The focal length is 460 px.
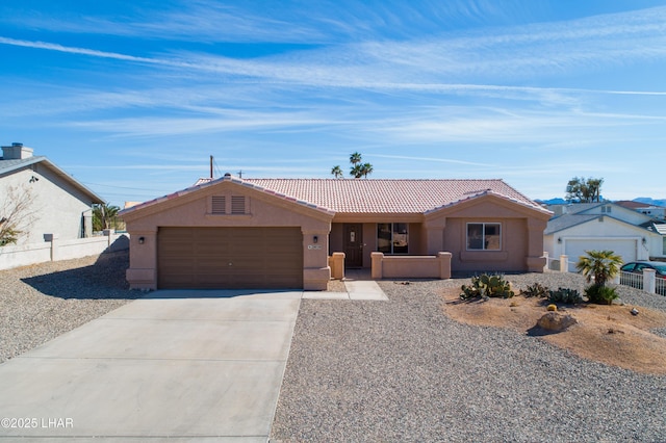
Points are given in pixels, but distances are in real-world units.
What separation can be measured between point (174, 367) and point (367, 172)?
154ft

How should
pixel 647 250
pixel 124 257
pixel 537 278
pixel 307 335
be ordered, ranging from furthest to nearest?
pixel 647 250
pixel 124 257
pixel 537 278
pixel 307 335

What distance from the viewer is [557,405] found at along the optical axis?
6438 mm

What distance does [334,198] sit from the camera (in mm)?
22766

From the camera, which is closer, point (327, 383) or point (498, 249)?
point (327, 383)

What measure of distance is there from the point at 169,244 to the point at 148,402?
9.99m

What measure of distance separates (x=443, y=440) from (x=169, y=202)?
41.3 feet

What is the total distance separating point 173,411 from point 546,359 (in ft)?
21.3

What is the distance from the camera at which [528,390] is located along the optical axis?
695 cm

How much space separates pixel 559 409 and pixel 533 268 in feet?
51.3

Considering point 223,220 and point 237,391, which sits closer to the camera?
point 237,391

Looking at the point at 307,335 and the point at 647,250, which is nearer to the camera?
the point at 307,335

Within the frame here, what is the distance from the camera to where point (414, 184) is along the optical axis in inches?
1015

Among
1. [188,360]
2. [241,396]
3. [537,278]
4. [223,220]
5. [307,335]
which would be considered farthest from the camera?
[537,278]

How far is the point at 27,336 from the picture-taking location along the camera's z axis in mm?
9609

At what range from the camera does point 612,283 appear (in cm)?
1845

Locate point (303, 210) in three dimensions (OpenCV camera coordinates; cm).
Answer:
(-102, -37, 1568)

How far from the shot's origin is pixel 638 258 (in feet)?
106

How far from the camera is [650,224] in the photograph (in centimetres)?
3788

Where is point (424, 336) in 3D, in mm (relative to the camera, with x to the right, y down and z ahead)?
(1977, 2496, 9938)

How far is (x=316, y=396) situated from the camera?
262 inches

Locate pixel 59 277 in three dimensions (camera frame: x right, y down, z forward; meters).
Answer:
(-9.81, 2.00, 16.44)

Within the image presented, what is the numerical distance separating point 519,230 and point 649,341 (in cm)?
1218
